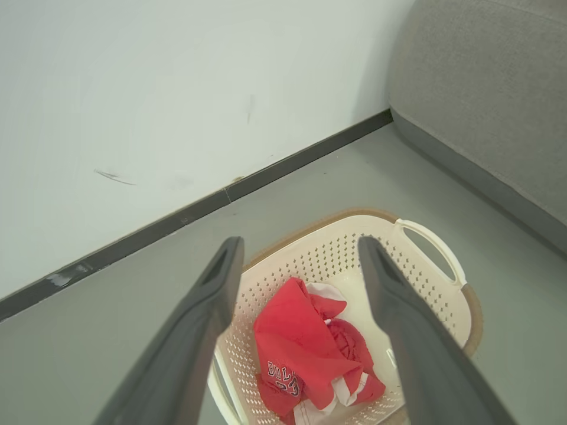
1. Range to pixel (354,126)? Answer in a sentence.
Seen from the camera, pixel (354,126) lies at a depth of 66.6cm.
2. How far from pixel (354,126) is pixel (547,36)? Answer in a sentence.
From pixel (547,36) to pixel (354,126) it is 38.4cm.
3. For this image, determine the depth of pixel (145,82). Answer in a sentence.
The camera depth at pixel (145,82) is 39.5cm.
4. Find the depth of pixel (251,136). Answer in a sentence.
From the viewpoint of this photo, pixel (251,136) is 54.5cm away.
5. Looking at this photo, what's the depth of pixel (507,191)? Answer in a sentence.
Seen from the camera, pixel (507,191) lies at a depth of 44.1cm.
